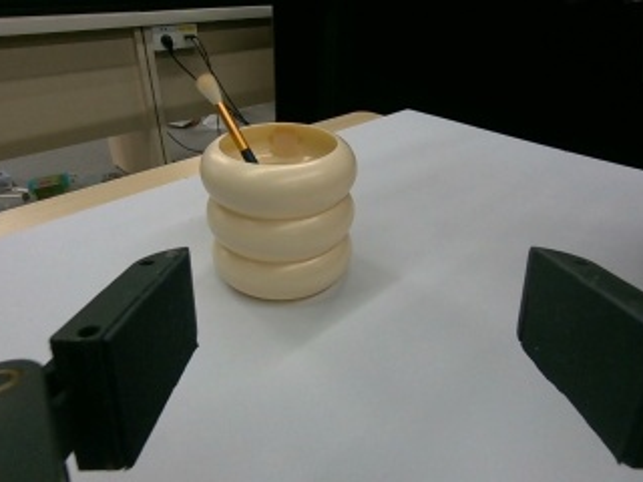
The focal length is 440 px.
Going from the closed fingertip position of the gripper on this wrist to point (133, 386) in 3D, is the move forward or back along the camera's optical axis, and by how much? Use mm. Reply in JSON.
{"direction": "back", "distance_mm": 42}

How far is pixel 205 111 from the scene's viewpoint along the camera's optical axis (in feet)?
6.034

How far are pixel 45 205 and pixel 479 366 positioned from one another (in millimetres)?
453

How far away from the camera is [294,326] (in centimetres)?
28.4

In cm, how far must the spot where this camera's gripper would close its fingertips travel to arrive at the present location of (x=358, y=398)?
14.6

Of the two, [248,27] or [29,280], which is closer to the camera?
[29,280]

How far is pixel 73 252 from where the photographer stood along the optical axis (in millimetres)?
352

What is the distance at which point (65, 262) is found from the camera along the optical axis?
1.120 ft

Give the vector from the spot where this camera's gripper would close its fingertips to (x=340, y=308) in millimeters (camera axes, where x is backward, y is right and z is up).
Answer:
(-187, 3, -39)

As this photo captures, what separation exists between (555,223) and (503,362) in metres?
0.200

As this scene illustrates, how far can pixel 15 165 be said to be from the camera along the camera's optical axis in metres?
2.144

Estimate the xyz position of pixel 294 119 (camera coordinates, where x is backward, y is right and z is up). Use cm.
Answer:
(-164.0, -10.1, 45.6)

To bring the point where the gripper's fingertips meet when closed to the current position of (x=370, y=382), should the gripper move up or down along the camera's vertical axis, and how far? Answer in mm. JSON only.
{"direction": "down", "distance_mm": 73}

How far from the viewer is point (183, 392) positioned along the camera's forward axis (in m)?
0.238

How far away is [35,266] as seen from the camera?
0.336 metres

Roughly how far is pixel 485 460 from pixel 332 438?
0.074 m

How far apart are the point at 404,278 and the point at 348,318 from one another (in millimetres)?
63

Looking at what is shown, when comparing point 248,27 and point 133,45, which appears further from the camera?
point 248,27

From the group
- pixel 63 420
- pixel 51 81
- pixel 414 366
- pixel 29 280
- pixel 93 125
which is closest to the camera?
pixel 63 420

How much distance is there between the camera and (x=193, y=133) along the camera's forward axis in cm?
233.9

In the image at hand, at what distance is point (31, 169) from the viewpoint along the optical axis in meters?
2.181

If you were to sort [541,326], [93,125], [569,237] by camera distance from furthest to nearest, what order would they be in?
[93,125], [569,237], [541,326]

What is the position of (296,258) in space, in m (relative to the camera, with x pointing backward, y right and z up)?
(-0.281, -0.016, -0.011)

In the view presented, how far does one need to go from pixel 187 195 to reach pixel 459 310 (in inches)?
11.20

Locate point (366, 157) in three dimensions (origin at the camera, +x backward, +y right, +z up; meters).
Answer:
(-0.535, 0.056, 0.102)

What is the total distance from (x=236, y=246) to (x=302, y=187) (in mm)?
61
